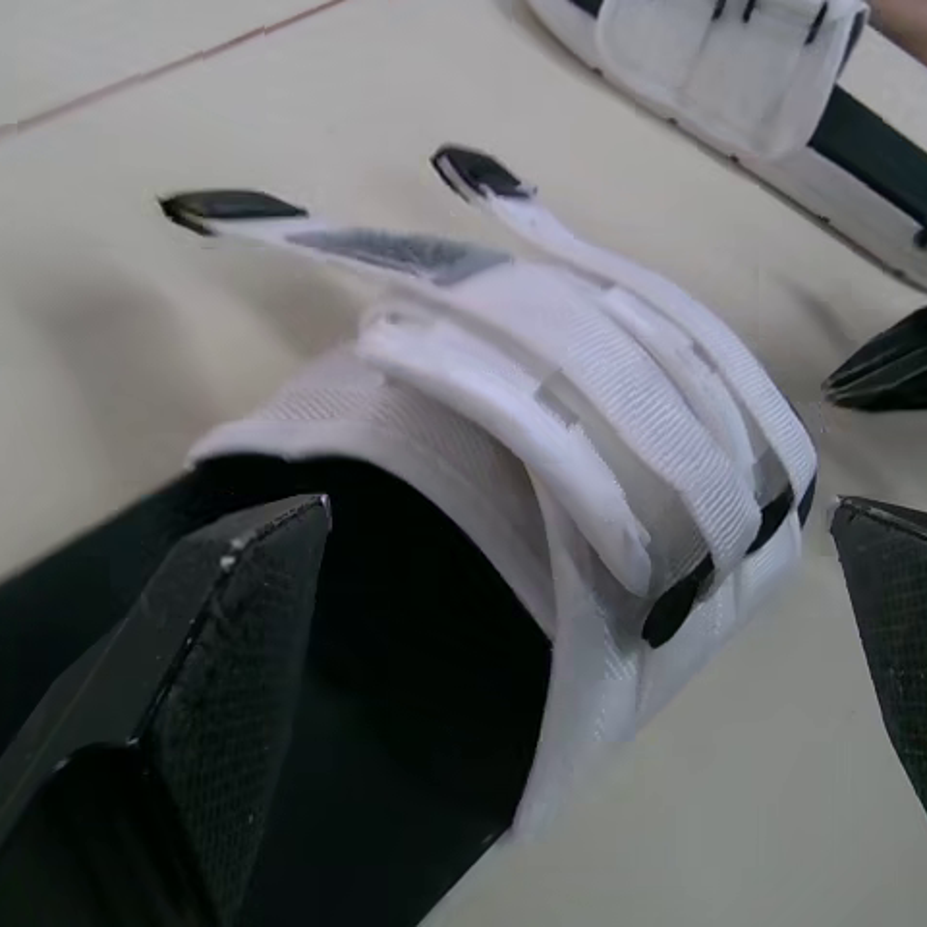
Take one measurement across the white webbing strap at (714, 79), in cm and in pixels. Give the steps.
Physical size ≈ 9.6 cm
Edges: (613, 79), (837, 79)
Size in the image = 837 − 613 = 224 px
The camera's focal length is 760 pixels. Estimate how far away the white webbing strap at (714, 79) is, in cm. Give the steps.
Distance = focal length × physical size / size in the image = 760 × 9.6 / 224 = 32.6 cm
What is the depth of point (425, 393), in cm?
11.6
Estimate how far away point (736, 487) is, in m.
0.12
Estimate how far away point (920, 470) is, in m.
0.28
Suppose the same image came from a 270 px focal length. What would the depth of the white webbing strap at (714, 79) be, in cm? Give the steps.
Distance = focal length × physical size / size in the image = 270 × 9.6 / 224 = 11.6 cm
